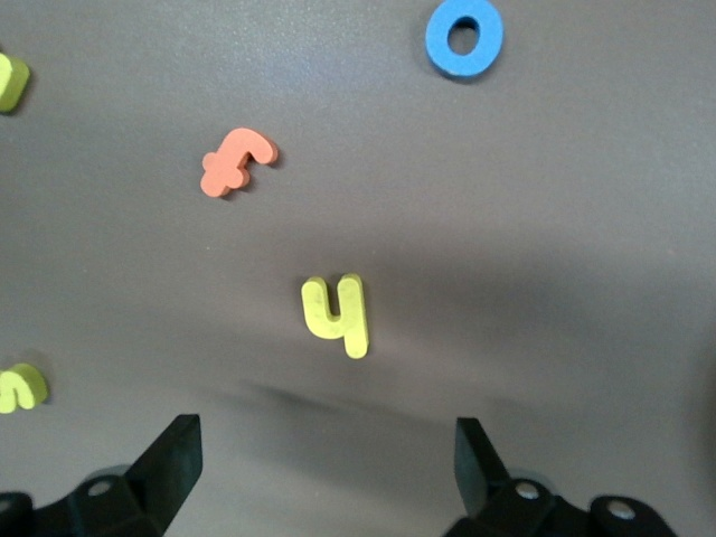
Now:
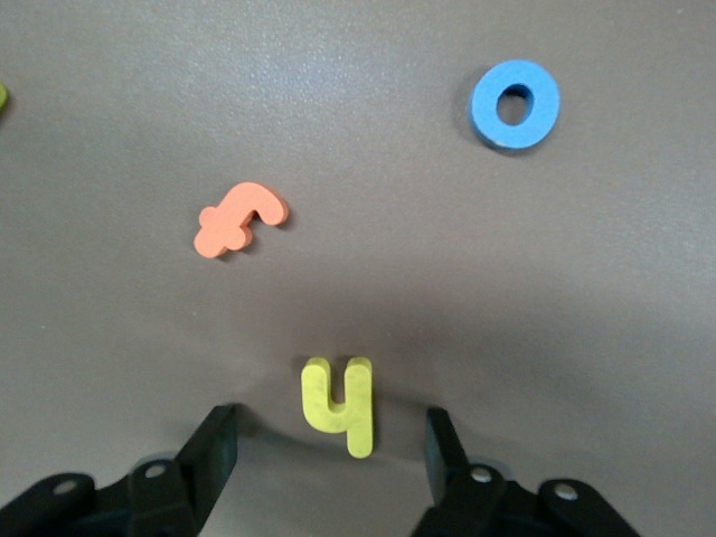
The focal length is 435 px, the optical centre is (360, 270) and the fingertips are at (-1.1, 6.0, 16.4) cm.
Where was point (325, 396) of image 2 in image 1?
[323, 308]
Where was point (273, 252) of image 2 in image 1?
[268, 188]
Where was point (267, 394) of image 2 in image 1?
[276, 312]
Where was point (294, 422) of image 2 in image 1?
[300, 333]
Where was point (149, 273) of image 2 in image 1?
[166, 217]
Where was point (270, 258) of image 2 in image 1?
[266, 194]
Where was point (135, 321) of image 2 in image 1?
[159, 259]
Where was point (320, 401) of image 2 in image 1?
[319, 312]
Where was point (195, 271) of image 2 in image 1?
[204, 211]
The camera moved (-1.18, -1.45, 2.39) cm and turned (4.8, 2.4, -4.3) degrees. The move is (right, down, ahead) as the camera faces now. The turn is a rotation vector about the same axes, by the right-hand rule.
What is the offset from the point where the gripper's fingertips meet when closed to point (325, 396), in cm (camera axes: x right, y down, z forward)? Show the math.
Match in image 1: (323, 308)
Lens distortion: small
With the camera's turn undone = (323, 308) rotated by (-4.8, -2.4, 4.3) degrees = (300, 342)
Disparity in y = 342 - 396 = -54 px
Pixels from centre = 342 - 270 = 72 px
Depth = (focal length · move down - pixels from centre · move ahead) / disparity = (435 · (-1.45) - 72 · 2.39) / (-54) = (-630.75 - 172.08) / (-54) = -802.83 / (-54) = 14.9 cm
Right of the camera = (x - centre x) · depth / focal length = (325 - 360) · 14.9 / 435 = -1.2 cm
Down from the camera = (y - centre y) · depth / focal length = (396 - 270) · 14.9 / 435 = 4.3 cm
From the fingertips = (right, down, depth) - fingertips = (-1.2, 4.3, 14.9) - (-1.1, 6.0, 16.4) = (-0.1, -1.7, -1.5) cm
Between the fingers? maybe
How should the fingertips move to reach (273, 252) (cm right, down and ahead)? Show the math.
Match in image 1: (268, 188)
Lens distortion: small
With the camera's turn undone = (268, 188) rotated by (-4.8, -2.4, 4.3) degrees = (255, 217)
Disparity in y = 217 - 252 = -35 px
Pixels from centre = 217 - 270 = -53 px
Depth = (focal length · move down - pixels from centre · move ahead) / disparity = (435 · (-1.45) - (-53) · 2.39) / (-35) = (-630.75 - (-126.67)) / (-35) = -504.08 / (-35) = 14.4 cm
Right of the camera = (x - centre x) · depth / focal length = (273 - 360) · 14.4 / 435 = -2.9 cm
Down from the camera = (y - centre y) · depth / focal length = (252 - 270) · 14.4 / 435 = -0.6 cm
From the fingertips = (right, down, depth) - fingertips = (-2.9, -0.6, 14.4) - (-1.1, 6.0, 16.4) = (-1.8, -6.6, -2.0) cm
Between the fingers? no
